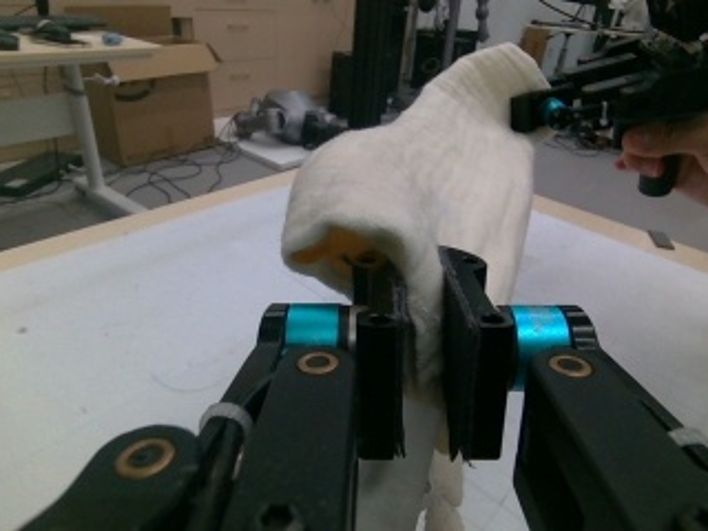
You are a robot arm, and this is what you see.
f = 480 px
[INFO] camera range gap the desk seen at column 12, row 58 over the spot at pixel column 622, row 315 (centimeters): 83
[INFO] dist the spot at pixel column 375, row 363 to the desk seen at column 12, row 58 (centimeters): 156
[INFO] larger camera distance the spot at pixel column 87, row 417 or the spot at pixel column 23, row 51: spot at pixel column 23, row 51
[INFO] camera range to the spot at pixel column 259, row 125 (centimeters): 280
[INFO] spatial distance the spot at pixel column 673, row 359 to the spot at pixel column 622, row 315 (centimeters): 6
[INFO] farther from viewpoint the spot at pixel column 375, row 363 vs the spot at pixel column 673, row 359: spot at pixel column 673, row 359
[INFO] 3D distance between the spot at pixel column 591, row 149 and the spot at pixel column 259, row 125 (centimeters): 232
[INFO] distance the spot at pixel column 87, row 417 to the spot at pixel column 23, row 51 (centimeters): 139
